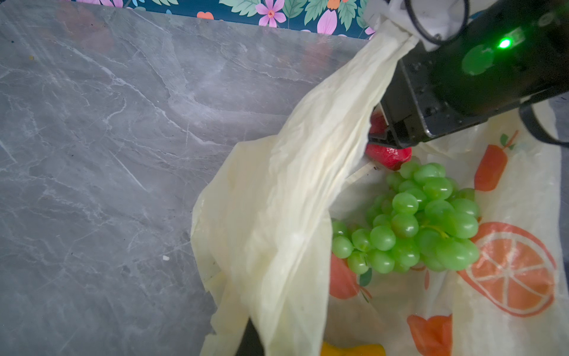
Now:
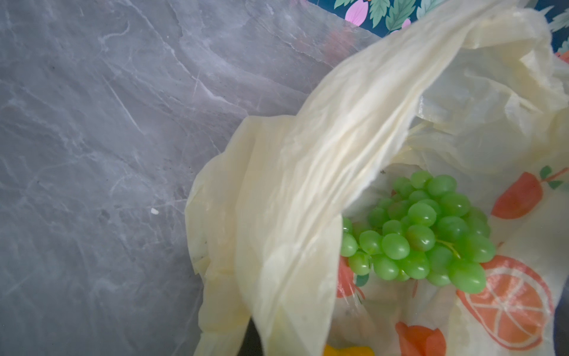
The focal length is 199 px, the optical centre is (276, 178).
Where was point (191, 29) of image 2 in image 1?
[176, 88]
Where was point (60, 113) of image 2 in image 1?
[81, 192]
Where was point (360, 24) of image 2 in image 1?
[333, 32]
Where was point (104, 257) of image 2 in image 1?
[130, 307]
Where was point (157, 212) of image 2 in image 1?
[168, 258]
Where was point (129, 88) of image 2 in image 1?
[132, 155]
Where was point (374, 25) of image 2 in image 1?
[347, 28]
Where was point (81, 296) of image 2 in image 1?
[115, 344]
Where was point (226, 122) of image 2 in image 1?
[217, 162]
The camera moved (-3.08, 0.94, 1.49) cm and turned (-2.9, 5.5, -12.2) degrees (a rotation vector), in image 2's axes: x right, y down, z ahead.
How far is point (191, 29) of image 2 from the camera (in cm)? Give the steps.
Match in image 1: (176, 88)
Lens distortion: small, but non-square pixels can throw off triangulation
Depth by eye ≈ 23.9 cm
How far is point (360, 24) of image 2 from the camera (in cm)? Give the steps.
Match in image 1: (333, 32)
Lens distortion: small, but non-square pixels can throw off triangulation
Depth by eye ≈ 41.8 cm
